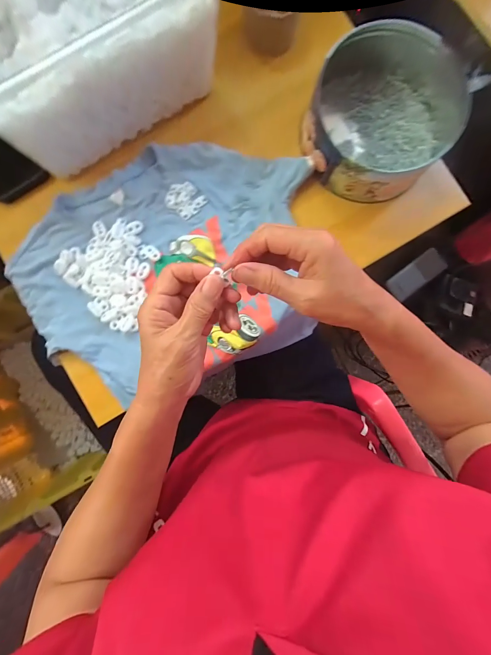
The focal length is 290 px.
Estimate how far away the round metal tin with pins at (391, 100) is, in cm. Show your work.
Opposite edges: (384, 19), (384, 202)
True size: about 24.5 cm
Size in the image = 202 - 19 = 183 px
Depth = focal length * true size / size in the image = 290 * 24.5 / 183 = 38.8 cm
